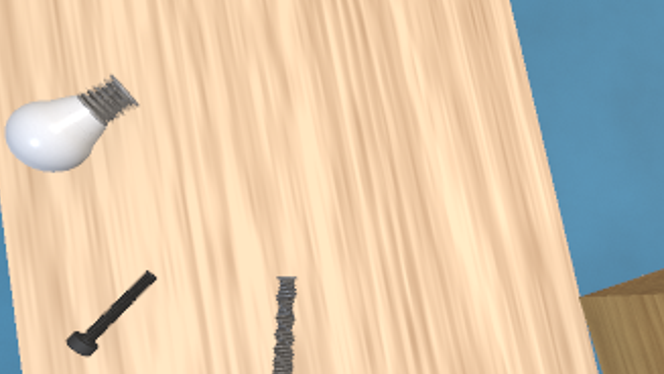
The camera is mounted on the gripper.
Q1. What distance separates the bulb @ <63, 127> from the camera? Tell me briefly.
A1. About 20.5 cm.

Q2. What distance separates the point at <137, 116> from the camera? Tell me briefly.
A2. About 22.9 cm.

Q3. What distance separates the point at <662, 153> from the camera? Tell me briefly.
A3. About 22.7 cm.

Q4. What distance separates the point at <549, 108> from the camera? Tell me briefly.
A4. About 23.2 cm.

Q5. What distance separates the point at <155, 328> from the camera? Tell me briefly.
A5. About 21.1 cm.

